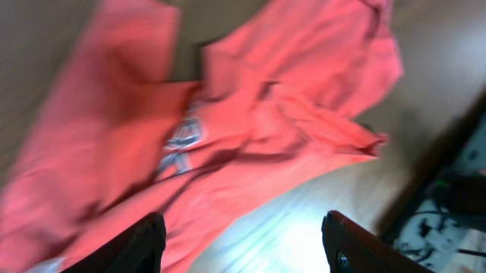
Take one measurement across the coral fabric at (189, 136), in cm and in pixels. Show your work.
Actual span ≈ 44.0 cm
Opposite edges: (30, 136), (383, 136)
Span in pixels = 383 − 30 = 353 px
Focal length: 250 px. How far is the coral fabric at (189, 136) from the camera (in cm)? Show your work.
Distance = focal length × actual span ÷ span in pixels = 250 × 44.0 ÷ 353 = 31.2 cm
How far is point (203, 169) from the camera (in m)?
0.273
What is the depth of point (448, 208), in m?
0.299
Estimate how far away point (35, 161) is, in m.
0.282
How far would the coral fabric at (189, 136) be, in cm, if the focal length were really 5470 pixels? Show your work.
Distance = focal length × actual span ÷ span in pixels = 5470 × 44.0 ÷ 353 = 681.8 cm
